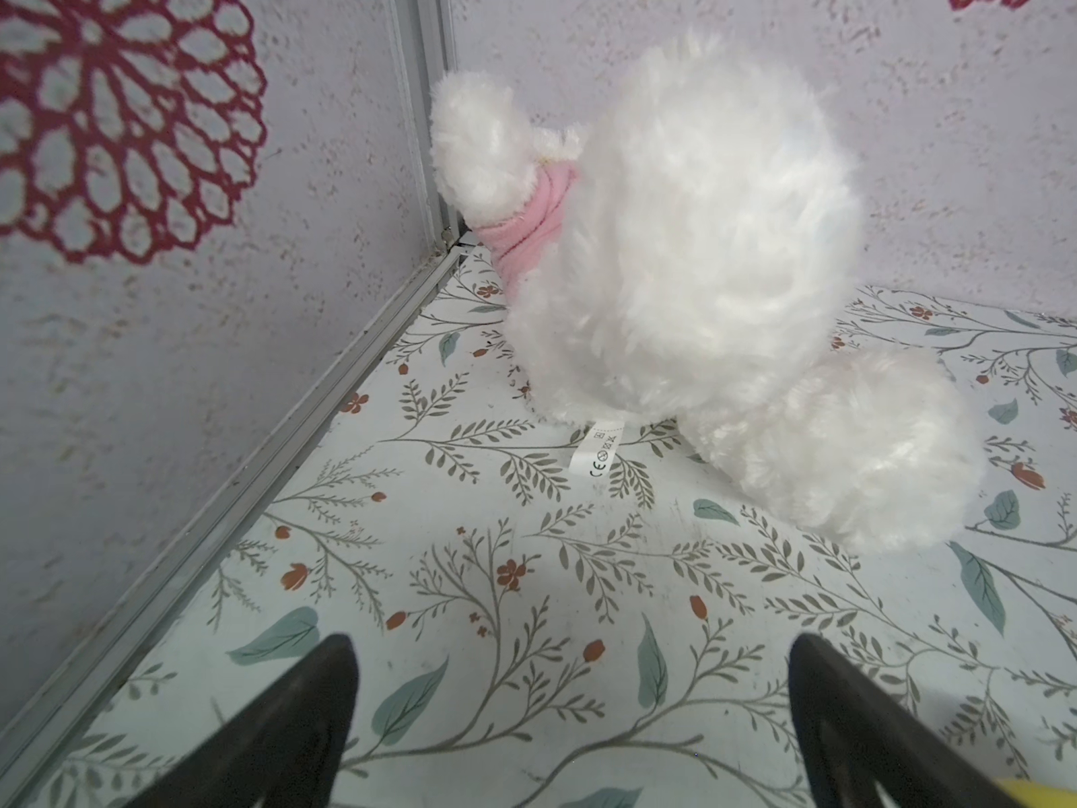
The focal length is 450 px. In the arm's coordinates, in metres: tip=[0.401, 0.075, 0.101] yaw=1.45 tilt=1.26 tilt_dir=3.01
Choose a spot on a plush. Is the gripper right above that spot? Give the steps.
Plush: pixel (699, 281)
Spot straight below the gripper: (576, 750)
Gap right in the image ≈ 0.027 m
Gap up in the image ≈ 0.060 m
Image right, in the arm's axes = (cos(yaw), sin(yaw)) = (cos(1.45), sin(1.45)) = (0.121, 0.993)
Image up, in the arm's axes = (-sin(yaw), cos(yaw)) = (-0.993, 0.121)
Move = gap right * image right + gap up * image up = 0.027 * (0.121, 0.993) + 0.060 * (-0.993, 0.121) = (-0.056, 0.034) m
Target = tip + move = (0.401, 0.075) + (-0.056, 0.034) = (0.345, 0.109) m
Length of the move = sqrt((-0.056)^2 + 0.034^2) = 0.066 m
Lined up (within 0.02 m)? 0.066 >= 0.02, so no
